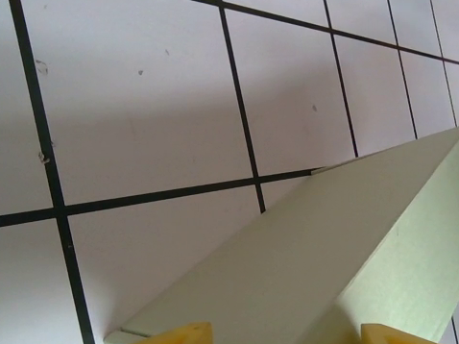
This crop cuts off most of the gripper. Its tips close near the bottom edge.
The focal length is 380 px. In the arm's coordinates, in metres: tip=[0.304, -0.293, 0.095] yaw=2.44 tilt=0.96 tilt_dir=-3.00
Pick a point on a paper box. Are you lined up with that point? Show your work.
Paper box: at (355, 279)
Spot straight below the gripper: (283, 343)
Offset right in the image ≈ 0.012 m
Offset up in the image ≈ 0.015 m
Image right, in the arm's axes = (cos(yaw), sin(yaw)) = (cos(2.44), sin(2.44)) = (-0.764, 0.645)
Image up, in the arm's axes = (-sin(yaw), cos(yaw)) = (-0.645, -0.764)
Move = offset right × image right + offset up × image up = 0.012 × (-0.764, 0.645) + 0.015 × (-0.645, -0.764) = (-0.019, -0.004) m
New position = tip + move = (0.304, -0.293) + (-0.019, -0.004) = (0.285, -0.297) m
Length of the move = √((-0.019)² + (-0.004)²) = 0.019 m
Lined up (within 0.02 m)? 0.019 < 0.02, so yes
